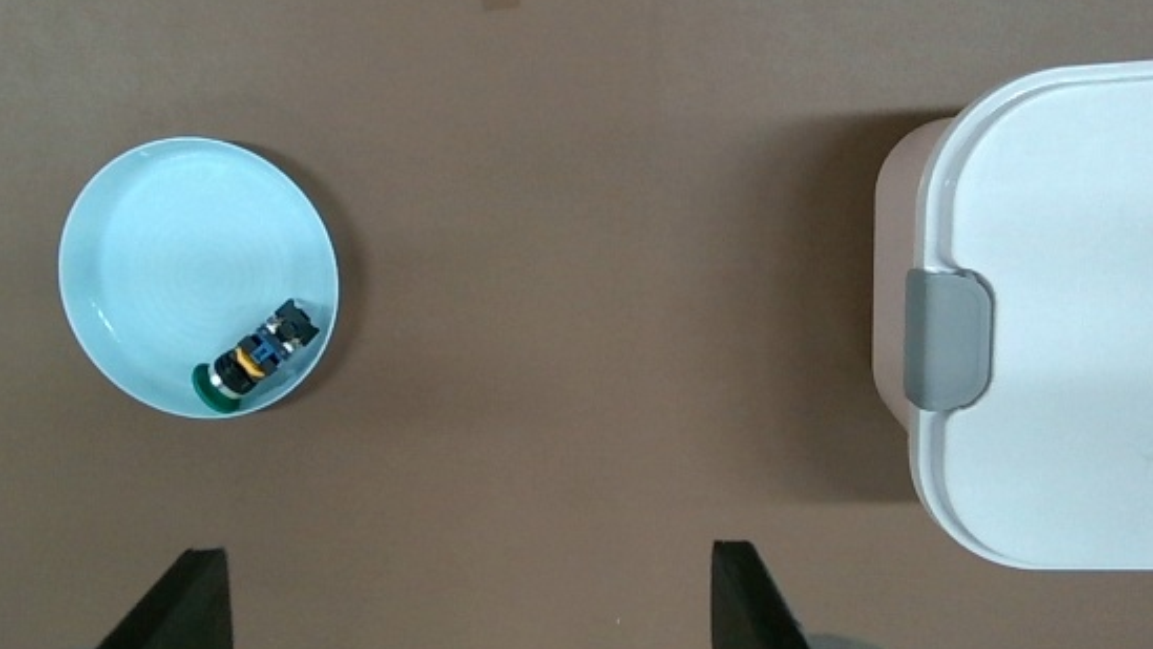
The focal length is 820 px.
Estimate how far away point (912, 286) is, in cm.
37.1
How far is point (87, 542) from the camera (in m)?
0.581
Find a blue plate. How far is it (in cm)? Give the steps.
Position in the image: (192, 236)
Edge pixels: (59, 278), (337, 278)
Span in the image = 337 - 59 = 278 px
True span ~ 18.7 cm
Distance from the camera = focal length * true span / span in the image = 820 * 18.7 / 278 = 55.2 cm
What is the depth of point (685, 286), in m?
0.520
